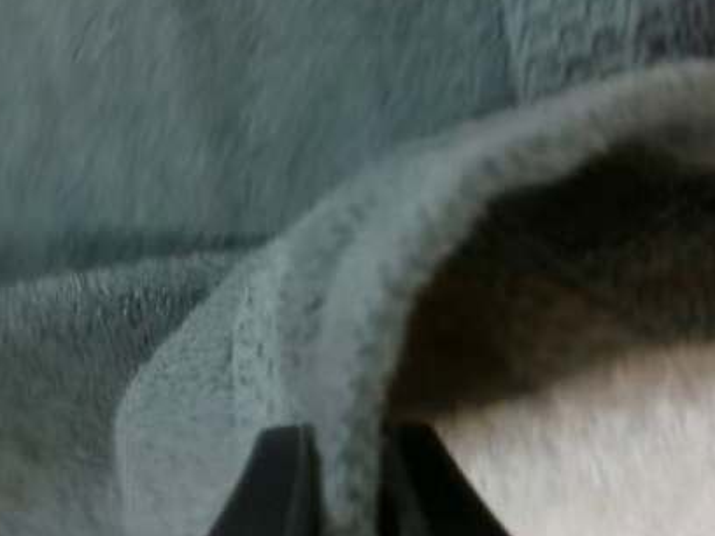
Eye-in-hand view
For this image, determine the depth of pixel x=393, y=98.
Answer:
5.7 inches.
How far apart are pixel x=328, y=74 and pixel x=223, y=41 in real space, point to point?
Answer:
My estimate is 0.8 inches.
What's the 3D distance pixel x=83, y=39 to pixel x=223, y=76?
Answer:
Estimated: 1.4 inches.
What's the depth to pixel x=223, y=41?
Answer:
6.3 inches or so.
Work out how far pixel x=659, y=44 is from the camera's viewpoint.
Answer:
That's 4.7 inches.
